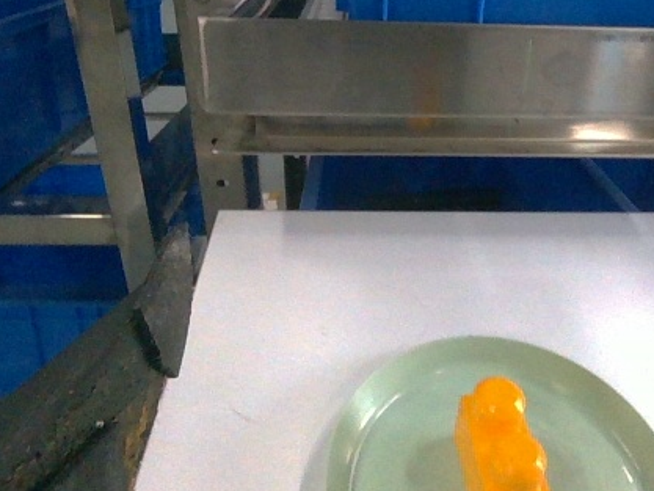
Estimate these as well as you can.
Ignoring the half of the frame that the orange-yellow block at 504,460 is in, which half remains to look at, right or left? left
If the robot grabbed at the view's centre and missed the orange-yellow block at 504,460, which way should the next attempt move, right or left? right
